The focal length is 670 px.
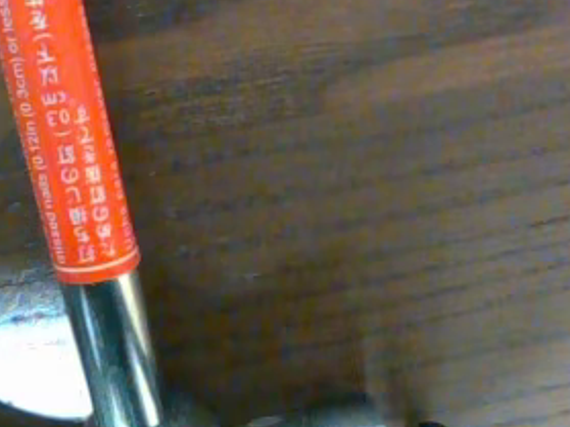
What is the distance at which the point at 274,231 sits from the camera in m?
0.087

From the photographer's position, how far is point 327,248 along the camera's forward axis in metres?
0.089

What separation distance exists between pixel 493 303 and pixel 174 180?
4.6 centimetres

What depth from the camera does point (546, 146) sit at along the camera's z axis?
0.295 feet

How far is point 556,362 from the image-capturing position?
0.329ft

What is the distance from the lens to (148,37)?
0.077 m

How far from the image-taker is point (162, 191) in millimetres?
82

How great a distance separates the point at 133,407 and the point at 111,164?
0.030 m

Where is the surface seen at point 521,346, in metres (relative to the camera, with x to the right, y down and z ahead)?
(0.032, 0.018, 0.098)

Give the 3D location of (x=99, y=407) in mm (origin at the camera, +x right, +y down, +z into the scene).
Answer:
(-23, 24, 80)

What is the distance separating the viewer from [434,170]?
88mm

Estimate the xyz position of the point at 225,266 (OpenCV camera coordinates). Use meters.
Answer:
(-0.008, 0.007, 0.087)

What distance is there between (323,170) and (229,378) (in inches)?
1.24

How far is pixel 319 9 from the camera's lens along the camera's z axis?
0.079m

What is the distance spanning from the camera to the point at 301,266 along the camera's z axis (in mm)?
89

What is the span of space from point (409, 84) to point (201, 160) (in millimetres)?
26

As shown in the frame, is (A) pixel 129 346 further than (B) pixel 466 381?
No

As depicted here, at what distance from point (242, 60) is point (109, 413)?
0.151ft

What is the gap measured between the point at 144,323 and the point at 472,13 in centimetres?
5.3
